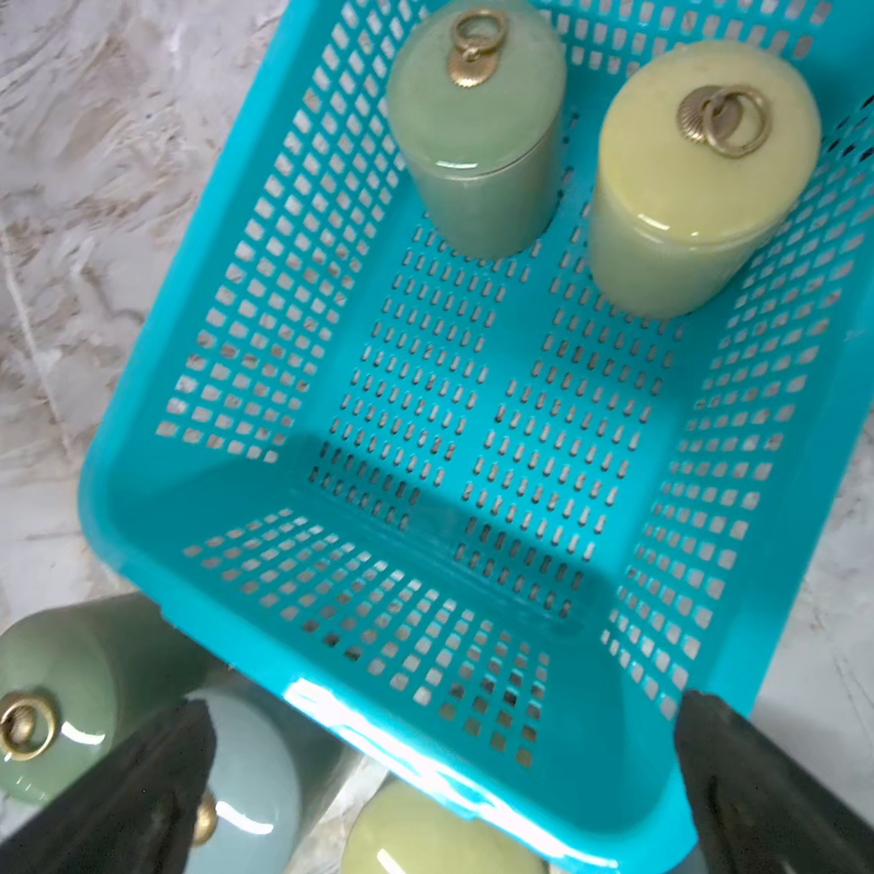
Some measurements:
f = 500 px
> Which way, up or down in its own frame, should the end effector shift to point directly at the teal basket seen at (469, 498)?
down
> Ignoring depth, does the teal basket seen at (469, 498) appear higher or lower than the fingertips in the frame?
higher
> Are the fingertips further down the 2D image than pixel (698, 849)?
no
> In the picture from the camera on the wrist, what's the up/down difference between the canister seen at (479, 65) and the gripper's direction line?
up: 125 mm
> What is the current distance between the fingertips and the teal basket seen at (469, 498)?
186 mm
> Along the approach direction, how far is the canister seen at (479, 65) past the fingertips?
184 mm
